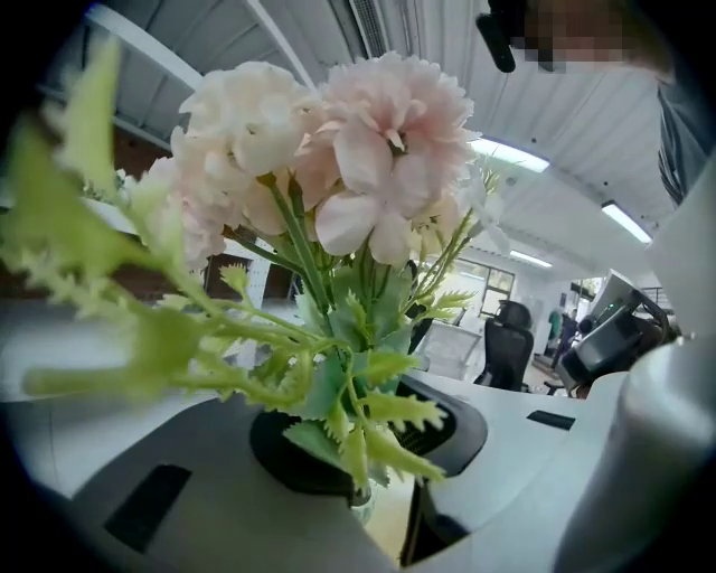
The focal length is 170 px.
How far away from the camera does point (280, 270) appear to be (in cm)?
162.3

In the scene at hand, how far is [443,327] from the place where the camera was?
4.090 feet

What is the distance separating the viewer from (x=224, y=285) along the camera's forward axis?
1.05 metres

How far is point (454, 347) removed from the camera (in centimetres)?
125.1

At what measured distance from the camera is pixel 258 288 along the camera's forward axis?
27.19 inches

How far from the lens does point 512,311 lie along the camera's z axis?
82.3 cm
